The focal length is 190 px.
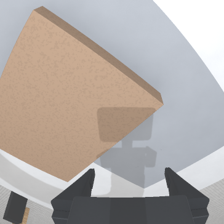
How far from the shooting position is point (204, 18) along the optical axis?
179mm

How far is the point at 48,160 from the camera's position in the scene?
0.988 feet

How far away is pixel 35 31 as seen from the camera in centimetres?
17.3

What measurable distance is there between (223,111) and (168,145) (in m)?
0.105

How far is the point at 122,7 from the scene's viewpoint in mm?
180

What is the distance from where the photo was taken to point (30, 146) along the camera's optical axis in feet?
0.922

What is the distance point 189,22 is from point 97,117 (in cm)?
15.7

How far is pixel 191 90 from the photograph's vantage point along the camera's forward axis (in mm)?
239

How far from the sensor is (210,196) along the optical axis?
2055 millimetres

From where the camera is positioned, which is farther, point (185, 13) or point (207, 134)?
point (207, 134)

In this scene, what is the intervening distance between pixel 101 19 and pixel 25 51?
3.48 inches

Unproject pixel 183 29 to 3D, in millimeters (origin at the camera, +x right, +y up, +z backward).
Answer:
(77, 92, -191)

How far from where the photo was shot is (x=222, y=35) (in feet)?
0.620

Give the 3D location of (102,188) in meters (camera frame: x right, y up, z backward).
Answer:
(-0.023, -0.167, -0.403)

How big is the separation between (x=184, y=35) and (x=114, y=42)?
0.079 metres
